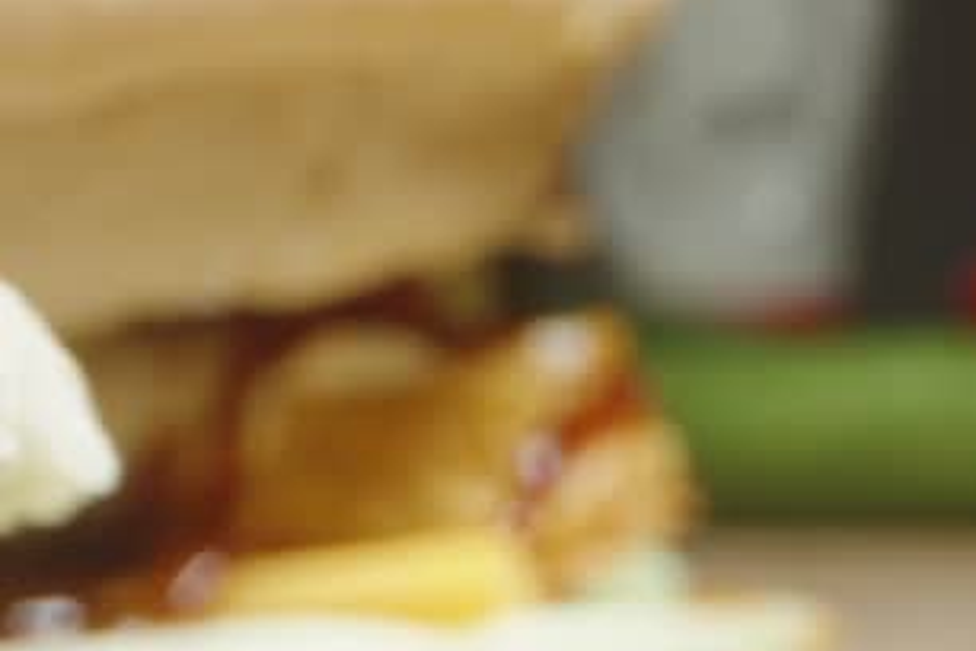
Question: Tell which is farther away: the yellow cheese near <384, 579> or the green vegetable stick. Answer in JSON.
Answer: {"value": "green vegetable stick"}

